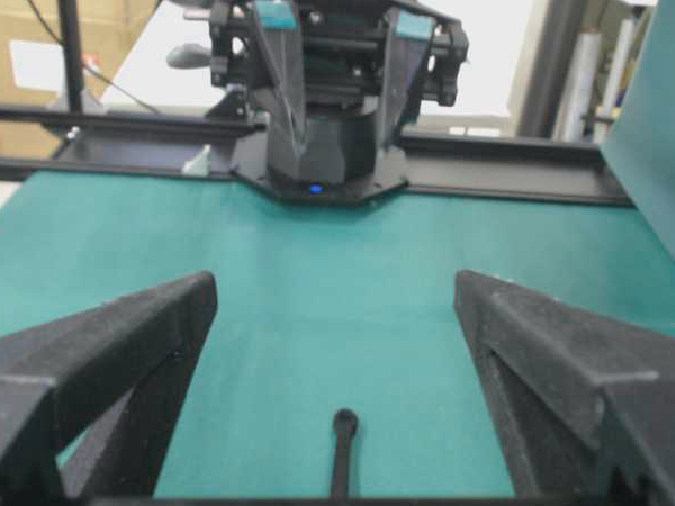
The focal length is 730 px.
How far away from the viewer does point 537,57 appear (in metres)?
2.727

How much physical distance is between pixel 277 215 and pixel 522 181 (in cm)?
32.1

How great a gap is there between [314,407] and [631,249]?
0.418 meters

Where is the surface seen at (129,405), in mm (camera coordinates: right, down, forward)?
(-36, 26, 125)

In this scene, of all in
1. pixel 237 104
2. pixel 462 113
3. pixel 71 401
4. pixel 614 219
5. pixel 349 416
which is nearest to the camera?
pixel 71 401

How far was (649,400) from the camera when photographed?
82 mm

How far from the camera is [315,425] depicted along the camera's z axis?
1.694 feet

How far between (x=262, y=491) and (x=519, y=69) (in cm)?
263.3

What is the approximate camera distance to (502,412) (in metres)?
0.129

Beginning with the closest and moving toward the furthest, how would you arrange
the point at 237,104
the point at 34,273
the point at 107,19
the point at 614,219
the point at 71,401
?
the point at 71,401 < the point at 34,273 < the point at 614,219 < the point at 237,104 < the point at 107,19

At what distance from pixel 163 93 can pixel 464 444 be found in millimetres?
990

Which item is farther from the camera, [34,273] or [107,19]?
[107,19]

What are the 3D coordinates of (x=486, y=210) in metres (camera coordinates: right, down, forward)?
(0.170, -0.048, 0.833)

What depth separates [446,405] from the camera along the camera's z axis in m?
0.541

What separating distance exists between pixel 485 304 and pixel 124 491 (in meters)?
0.070

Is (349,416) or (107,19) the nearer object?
(349,416)

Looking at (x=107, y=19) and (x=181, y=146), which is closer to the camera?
(x=181, y=146)

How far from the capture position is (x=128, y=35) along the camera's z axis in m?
2.408

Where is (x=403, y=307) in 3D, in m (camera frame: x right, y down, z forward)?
(0.059, 0.049, 0.652)

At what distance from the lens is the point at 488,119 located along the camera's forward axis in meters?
1.346

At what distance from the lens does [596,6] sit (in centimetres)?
274.5

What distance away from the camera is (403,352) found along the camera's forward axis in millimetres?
596

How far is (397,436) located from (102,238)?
0.393 m
